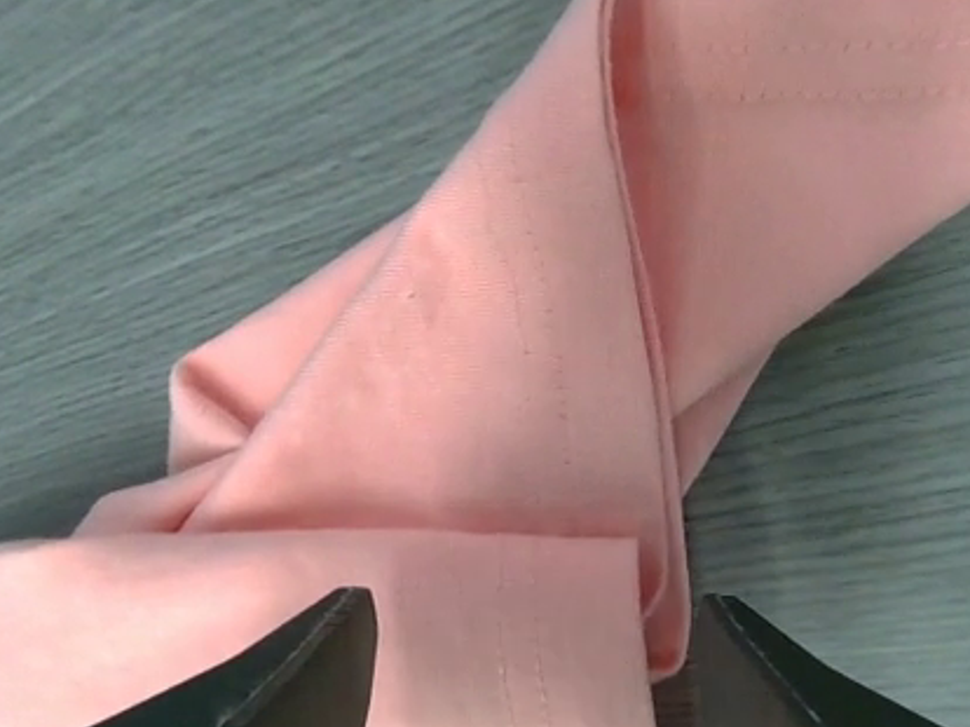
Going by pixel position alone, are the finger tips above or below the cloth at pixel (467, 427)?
below
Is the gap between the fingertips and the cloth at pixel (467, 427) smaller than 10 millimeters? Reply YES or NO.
NO
